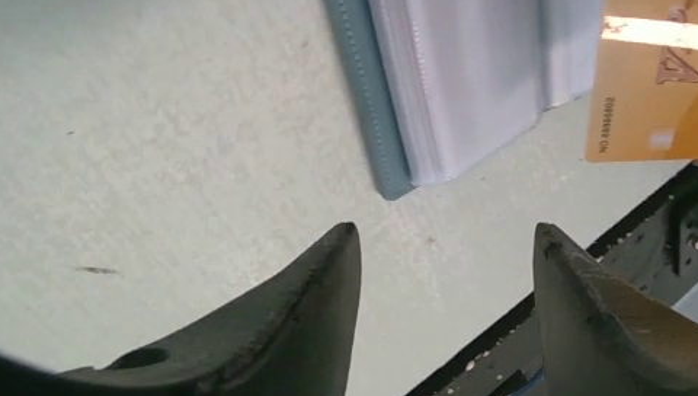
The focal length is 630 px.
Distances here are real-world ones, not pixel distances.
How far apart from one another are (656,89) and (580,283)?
0.433ft

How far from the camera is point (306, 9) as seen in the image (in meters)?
0.199

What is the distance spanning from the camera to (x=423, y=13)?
202mm

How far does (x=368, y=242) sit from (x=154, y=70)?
0.371 feet

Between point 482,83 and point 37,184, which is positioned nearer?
point 37,184

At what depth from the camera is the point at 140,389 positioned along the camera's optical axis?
1.91 inches

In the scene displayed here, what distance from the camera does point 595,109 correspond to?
0.683ft

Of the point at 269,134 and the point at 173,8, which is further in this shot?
the point at 269,134

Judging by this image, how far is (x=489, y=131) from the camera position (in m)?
0.243

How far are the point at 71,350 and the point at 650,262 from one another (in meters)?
0.339

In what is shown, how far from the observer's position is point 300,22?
0.201 m

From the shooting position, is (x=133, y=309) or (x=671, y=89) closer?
(x=671, y=89)

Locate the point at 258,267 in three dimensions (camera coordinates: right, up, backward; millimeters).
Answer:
(-32, -25, -243)

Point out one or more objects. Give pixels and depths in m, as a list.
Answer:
- holder [471, 28]: 0.215 m

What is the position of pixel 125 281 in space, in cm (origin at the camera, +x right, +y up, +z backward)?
(-7.1, -2.7, -21.9)

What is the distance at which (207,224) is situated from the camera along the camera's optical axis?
223 millimetres

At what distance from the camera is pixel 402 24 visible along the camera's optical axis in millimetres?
200

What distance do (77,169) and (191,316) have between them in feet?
0.234
